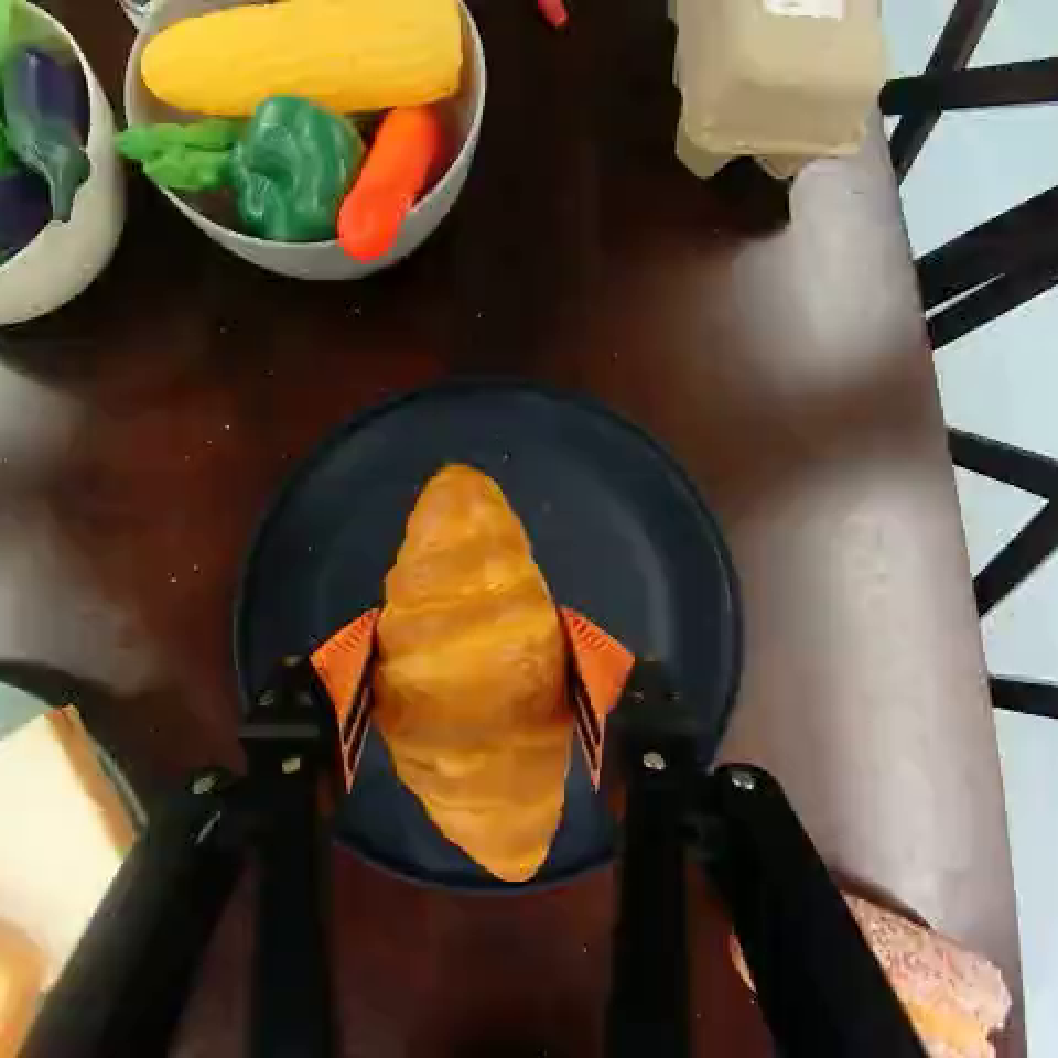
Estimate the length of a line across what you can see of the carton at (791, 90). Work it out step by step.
Physical span ≈ 9.5 cm
Opposite edges: (677, 90), (880, 90)
Apparent span = 880 − 677 = 203 px
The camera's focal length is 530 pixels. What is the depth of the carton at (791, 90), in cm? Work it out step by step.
Depth = focal length × physical span / apparent span = 530 × 9.5 / 203 = 24.8 cm
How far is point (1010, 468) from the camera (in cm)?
43.6
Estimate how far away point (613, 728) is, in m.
0.132
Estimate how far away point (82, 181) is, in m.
0.220
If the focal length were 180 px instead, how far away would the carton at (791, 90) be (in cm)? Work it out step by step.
Depth = focal length × physical span / apparent span = 180 × 9.5 / 203 = 8.4 cm
